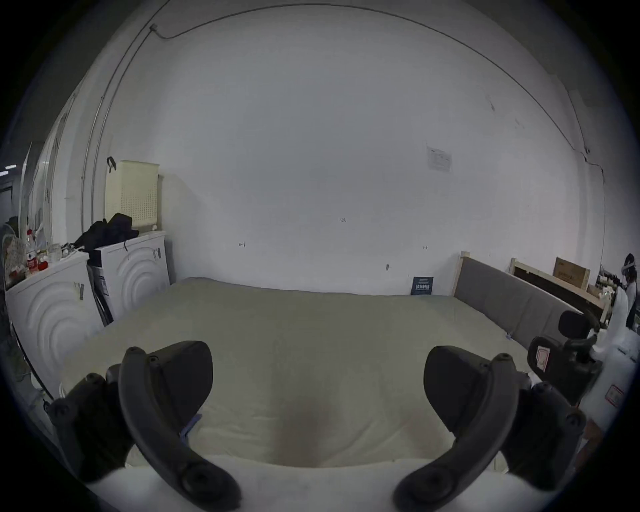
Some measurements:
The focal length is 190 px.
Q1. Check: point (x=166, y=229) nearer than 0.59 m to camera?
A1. no

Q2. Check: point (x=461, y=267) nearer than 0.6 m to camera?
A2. no

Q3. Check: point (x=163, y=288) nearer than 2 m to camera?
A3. yes

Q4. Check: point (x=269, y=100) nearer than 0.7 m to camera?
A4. no

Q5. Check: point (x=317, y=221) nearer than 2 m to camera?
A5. yes

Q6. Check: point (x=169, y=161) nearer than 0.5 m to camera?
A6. no

